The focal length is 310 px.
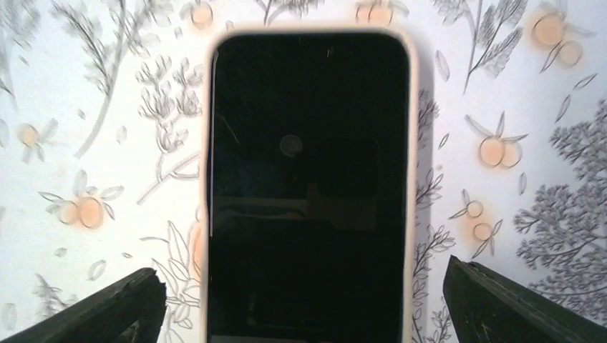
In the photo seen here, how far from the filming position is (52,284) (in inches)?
5.11

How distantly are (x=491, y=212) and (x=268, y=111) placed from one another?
9.2 centimetres

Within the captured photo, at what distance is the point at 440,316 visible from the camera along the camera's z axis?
0.116m

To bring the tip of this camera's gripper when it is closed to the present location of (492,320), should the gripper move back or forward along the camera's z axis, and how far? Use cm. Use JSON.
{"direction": "back", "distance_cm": 1.8}

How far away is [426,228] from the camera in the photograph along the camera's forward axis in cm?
11.6

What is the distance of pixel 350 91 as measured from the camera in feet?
0.371

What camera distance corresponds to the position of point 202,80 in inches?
4.81

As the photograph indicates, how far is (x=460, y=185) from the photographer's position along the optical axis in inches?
4.51

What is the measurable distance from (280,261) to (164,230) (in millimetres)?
50

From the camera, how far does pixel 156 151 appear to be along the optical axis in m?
0.124

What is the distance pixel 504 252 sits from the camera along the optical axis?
113 millimetres

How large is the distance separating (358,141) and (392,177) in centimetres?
1.8

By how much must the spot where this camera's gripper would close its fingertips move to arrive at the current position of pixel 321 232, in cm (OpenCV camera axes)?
(0.4, -1.2, 2.1)

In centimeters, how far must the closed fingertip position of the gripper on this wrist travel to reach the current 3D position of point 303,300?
2.6

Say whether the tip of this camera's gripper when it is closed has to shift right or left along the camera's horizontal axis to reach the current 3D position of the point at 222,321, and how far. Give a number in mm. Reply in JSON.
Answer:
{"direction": "left", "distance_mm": 35}

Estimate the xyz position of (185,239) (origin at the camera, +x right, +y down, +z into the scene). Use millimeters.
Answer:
(-49, 26, 124)

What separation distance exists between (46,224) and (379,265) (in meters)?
0.139

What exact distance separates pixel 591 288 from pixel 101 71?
0.207 meters

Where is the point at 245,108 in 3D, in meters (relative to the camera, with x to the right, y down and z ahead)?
(-0.023, -0.025, 0.117)

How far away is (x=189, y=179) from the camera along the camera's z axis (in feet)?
0.405

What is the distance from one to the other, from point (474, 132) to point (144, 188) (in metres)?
0.131

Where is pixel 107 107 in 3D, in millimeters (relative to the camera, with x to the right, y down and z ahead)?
(-81, -28, 126)
